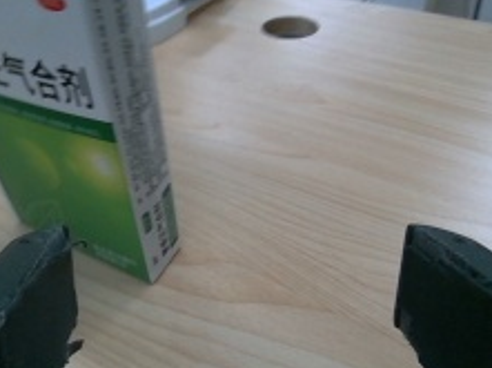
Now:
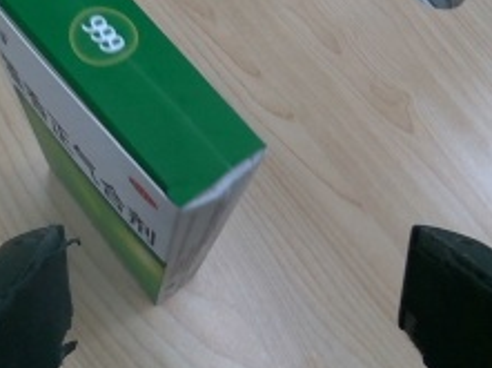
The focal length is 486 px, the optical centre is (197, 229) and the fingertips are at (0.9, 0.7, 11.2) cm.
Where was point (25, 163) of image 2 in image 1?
out of view
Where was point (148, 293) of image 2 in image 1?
[140, 277]
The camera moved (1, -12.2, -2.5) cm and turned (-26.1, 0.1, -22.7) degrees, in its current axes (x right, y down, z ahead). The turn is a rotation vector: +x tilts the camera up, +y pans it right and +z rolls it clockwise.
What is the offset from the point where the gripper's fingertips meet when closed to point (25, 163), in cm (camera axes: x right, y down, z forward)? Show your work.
Same point in image 1: out of view, so can't triangulate
Depth by eye ~ 25.3 cm
Right of the camera = (x - centre x) * depth / focal length = (25 - 197) * 25.3 / 486 = -9.0 cm
Down from the camera = (y - centre y) * depth / focal length = (163 - 229) * 25.3 / 486 = -3.4 cm
Offset = (right, down, depth) - fingertips = (-9.0, -3.4, 25.3) - (0.9, 0.7, 11.2) = (-9.9, -4.1, 14.1) cm
Between the fingers? no
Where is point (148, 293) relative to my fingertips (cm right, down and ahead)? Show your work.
Same point in image 1: (140, 277)
Lens distortion: small
Without the rotation = (140, 277) rotated by (26.1, -0.1, 22.7) degrees = (166, 25)
Disparity in y = 25 - 293 = -268 px
Pixels from centre = 25 - 229 = -204 px
Depth = (focal length * move down - pixels from centre * move ahead) / disparity = (486 * (-12.2) - (-204) * (-2.5)) / (-268) = (-5929.2 - 510) / (-268) = -6439.2 / (-268) = 24.0 cm
Right of the camera = (x - centre x) * depth / focal length = (148 - 197) * 24.0 / 486 = -2.4 cm
Down from the camera = (y - centre y) * depth / focal length = (293 - 229) * 24.0 / 486 = 3.2 cm
Offset = (right, down, depth) - fingertips = (-2.4, 3.2, 24.0) - (0.9, 0.7, 11.2) = (-3.3, 2.5, 12.8) cm
Between the fingers? no
